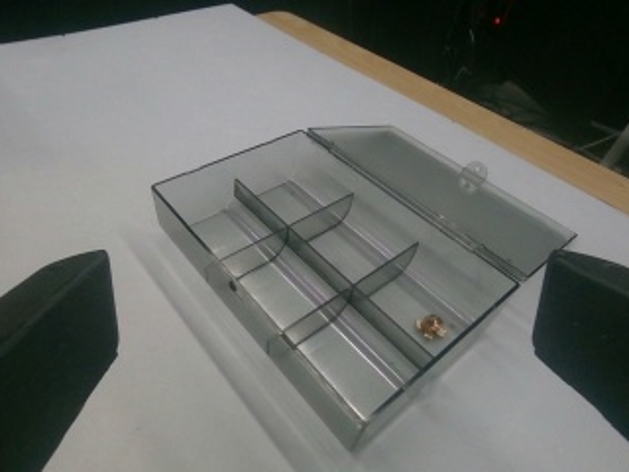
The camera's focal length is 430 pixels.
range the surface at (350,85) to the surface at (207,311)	335 millimeters
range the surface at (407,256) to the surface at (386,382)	82 millimeters
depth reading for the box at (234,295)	225 millimeters
